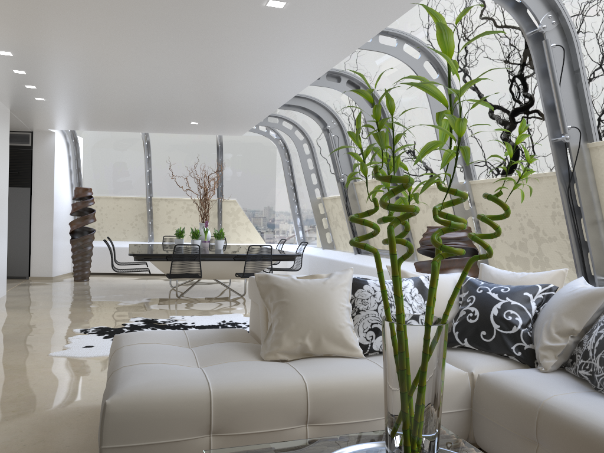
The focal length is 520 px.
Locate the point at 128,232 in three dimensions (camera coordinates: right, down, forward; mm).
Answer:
(-3898, 139, 11777)

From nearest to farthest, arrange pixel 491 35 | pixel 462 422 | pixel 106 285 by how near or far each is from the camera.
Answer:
pixel 462 422
pixel 491 35
pixel 106 285

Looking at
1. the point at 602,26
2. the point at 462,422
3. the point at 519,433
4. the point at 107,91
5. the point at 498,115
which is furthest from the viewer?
the point at 107,91

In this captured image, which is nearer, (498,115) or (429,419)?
(429,419)

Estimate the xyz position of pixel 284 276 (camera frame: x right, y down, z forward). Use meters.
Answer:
(-0.11, 0.31, 3.17)

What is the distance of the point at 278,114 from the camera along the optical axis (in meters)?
9.71

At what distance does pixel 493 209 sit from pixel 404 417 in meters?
4.38

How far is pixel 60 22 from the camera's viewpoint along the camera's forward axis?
448cm

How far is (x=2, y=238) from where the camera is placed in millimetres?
7888

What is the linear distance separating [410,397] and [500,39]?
4.19m

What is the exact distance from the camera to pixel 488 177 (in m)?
5.53

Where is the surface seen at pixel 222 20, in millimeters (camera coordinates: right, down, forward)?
(-665, -1716, 4354)

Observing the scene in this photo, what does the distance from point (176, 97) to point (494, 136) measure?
419 cm

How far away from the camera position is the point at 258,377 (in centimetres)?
253

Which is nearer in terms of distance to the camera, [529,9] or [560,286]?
[560,286]

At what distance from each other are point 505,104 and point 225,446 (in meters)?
4.13

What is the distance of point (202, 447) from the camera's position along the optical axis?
2331 mm

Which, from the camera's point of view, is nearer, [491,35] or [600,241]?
[600,241]

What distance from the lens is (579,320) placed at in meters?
2.68

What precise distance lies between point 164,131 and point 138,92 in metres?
3.00

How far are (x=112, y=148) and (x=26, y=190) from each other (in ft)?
6.33

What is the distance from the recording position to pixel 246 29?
4.54 metres

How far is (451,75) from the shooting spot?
5603 mm
